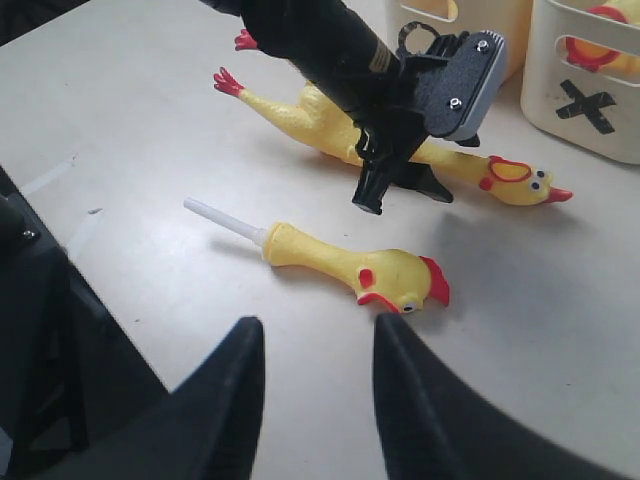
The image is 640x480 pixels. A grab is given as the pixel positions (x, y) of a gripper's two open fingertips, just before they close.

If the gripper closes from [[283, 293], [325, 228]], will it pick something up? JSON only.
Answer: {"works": true}

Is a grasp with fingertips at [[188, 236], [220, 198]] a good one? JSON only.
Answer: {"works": false, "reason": "off_balance"}

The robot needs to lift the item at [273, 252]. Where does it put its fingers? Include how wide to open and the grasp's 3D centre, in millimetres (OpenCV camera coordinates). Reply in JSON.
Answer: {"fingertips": [[292, 281], [325, 240]], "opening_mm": 52, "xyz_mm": [-8, 38, 448]}

